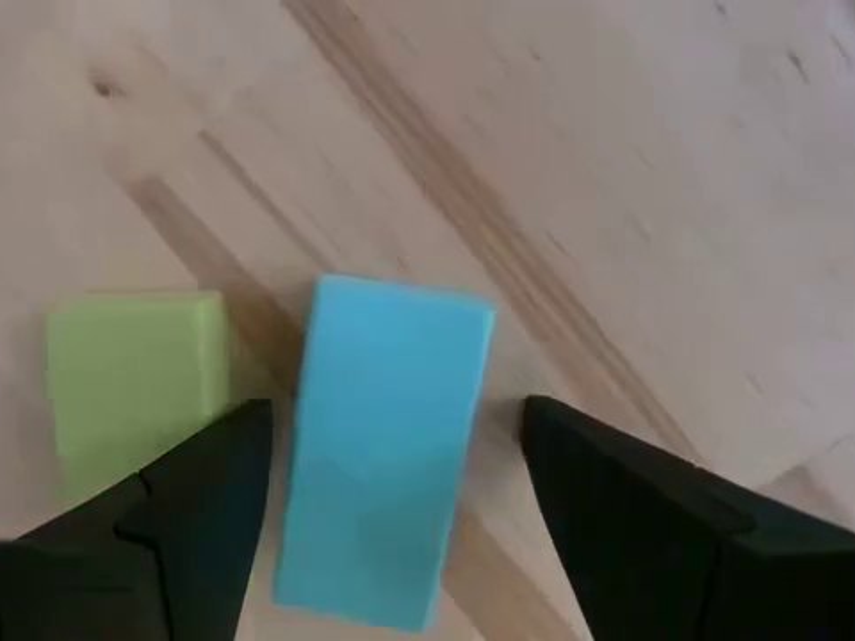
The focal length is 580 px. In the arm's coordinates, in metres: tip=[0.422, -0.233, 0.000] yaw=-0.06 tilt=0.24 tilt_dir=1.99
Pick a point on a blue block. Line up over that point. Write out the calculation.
Blue block: pixel (380, 451)
Where the gripper would land: (408, 420)
Error right in the picture ≈ -0.005 m
Error up in the picture ≈ -0.002 m
Picture right, in the arm's axes = (cos(yaw), sin(yaw)) = (cos(-0.06), sin(-0.06)) = (0.998, -0.060)
Picture up, in the arm's axes = (-sin(yaw), cos(yaw)) = (0.060, 0.998)
Move = error right * picture right + error up * picture up = -0.005 * (0.998, -0.060) + (-0.002) * (0.060, 0.998) = (-0.005, -0.002) m
New position = tip + move = (0.422, -0.233) + (-0.005, -0.002) = (0.417, -0.235) m
Distance to move = sqrt((-0.005)^2 + (-0.002)^2) = 0.005 m
Lined up before the move (within 0.02 m)? 0.005 < 0.02, so yes
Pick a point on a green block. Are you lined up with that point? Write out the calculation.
Green block: pixel (136, 381)
Where the gripper would land: (408, 420)
Error right in the picture ≈ -0.047 m
Error up in the picture ≈ 0.009 m
Picture right, in the arm's axes = (cos(yaw), sin(yaw)) = (cos(-0.06), sin(-0.06)) = (0.998, -0.060)
Picture up, in the arm's axes = (-sin(yaw), cos(yaw)) = (0.060, 0.998)
Move = error right * picture right + error up * picture up = -0.047 * (0.998, -0.060) + 0.009 * (0.060, 0.998) = (-0.046, 0.012) m
New position = tip + move = (0.422, -0.233) + (-0.046, 0.012) = (0.376, -0.221) m
Distance to move = sqrt((-0.046)^2 + 0.012^2) = 0.048 m
Lined up (within 0.02 m)? 0.048 >= 0.02, so no
